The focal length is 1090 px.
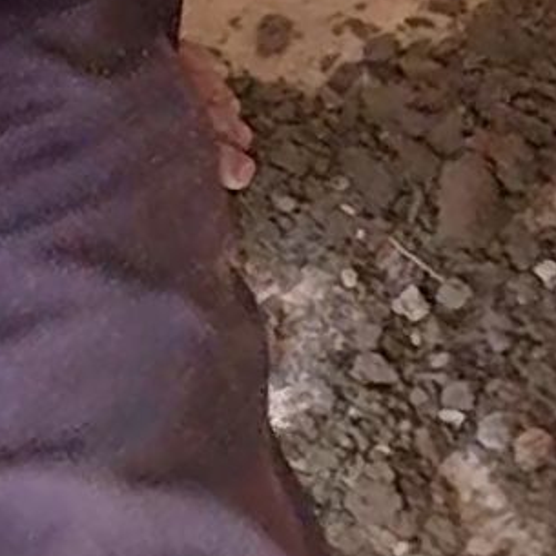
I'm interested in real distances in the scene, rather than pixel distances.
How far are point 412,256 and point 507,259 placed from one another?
0.042 m

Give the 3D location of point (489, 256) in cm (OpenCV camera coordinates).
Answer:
(9.3, -1.0, 48.6)

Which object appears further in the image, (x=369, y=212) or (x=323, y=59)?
(x=323, y=59)

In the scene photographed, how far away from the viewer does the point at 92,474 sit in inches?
7.73

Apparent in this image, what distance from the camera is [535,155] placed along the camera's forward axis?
20.08 inches

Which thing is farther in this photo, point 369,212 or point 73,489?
point 369,212

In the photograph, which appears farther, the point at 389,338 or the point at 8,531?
the point at 389,338

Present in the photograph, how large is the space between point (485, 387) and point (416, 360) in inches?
1.19

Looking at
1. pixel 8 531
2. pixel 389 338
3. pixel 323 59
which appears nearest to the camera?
pixel 8 531

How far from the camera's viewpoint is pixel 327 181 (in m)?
0.500

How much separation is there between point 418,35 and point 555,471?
228 mm

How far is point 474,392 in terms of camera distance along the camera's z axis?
45.8 centimetres

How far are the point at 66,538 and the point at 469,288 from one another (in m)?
0.312

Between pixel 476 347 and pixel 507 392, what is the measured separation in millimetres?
23

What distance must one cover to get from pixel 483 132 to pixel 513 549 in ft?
0.626

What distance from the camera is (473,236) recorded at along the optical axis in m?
0.490

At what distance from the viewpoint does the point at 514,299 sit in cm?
47.8

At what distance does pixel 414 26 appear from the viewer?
21.73 inches

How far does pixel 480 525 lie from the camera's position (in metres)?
0.437

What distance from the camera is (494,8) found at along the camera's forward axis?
0.555m

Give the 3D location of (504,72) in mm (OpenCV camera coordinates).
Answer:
(110, -101, 530)

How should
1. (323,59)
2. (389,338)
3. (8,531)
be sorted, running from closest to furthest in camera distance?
(8,531)
(389,338)
(323,59)

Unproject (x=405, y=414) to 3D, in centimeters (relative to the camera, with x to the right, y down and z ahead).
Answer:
(5.2, 5.5, 45.1)
